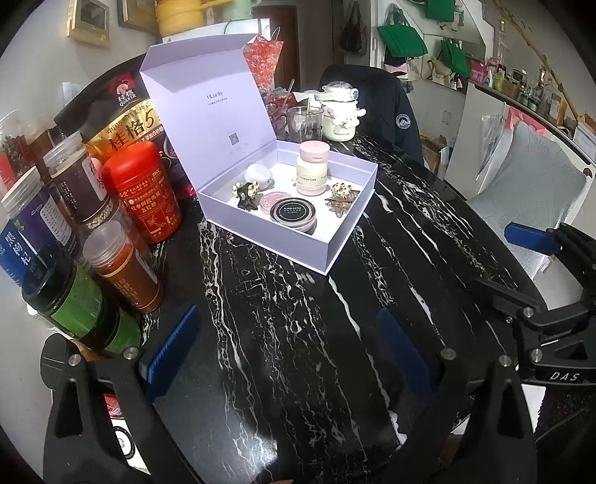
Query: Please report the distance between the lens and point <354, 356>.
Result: From the lens, point <354, 356> is about 8.5 inches away.
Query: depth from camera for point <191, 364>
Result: Point <191, 364> appears at a camera distance of 8.3 inches.
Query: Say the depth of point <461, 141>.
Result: The camera is separated from point <461, 141> by 53.4 inches.
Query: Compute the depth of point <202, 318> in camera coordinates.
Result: The camera is separated from point <202, 318> by 10.0 inches.
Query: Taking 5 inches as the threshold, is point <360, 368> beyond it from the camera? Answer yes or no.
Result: yes
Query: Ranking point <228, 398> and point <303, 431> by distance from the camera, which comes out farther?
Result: When point <228, 398> and point <303, 431> are compared by camera distance, the farther is point <228, 398>.
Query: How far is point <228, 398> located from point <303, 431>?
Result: Taking depth into account, point <228, 398> and point <303, 431> are 3.3 inches apart.
